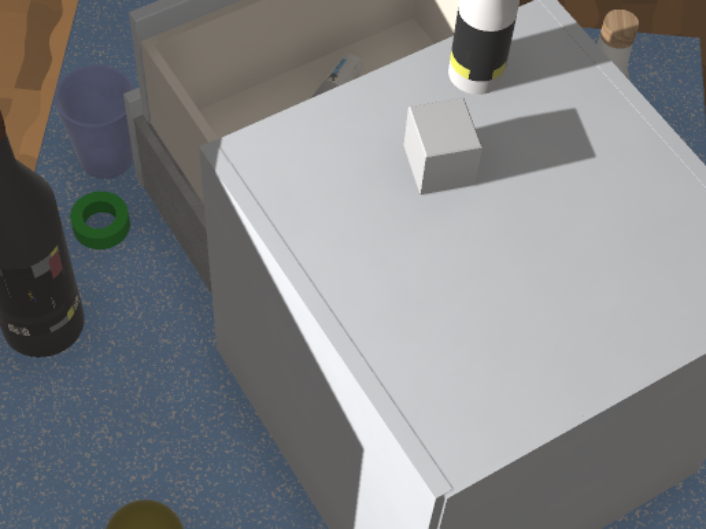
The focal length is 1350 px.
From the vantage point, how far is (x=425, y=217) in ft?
3.145

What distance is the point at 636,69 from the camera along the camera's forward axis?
1444mm

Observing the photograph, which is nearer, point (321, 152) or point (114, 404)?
point (321, 152)

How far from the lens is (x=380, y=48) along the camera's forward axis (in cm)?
123.1

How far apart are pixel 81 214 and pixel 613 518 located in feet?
1.866

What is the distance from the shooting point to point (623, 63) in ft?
3.912

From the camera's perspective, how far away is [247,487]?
1.167 metres

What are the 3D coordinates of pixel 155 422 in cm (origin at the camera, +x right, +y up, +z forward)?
(-17.6, -14.1, 119.6)

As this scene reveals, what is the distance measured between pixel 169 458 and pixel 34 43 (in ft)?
4.647

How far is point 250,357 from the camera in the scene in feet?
3.714

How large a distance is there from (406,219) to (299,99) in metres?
0.278

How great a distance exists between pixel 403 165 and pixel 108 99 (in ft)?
1.457

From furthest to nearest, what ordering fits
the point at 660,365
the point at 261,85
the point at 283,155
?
the point at 261,85
the point at 283,155
the point at 660,365

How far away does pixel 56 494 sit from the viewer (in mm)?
1156

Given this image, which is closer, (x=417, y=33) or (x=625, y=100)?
(x=625, y=100)

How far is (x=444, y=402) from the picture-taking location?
2.887 ft

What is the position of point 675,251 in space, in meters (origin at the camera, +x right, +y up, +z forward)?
(0.227, 0.009, 0.952)
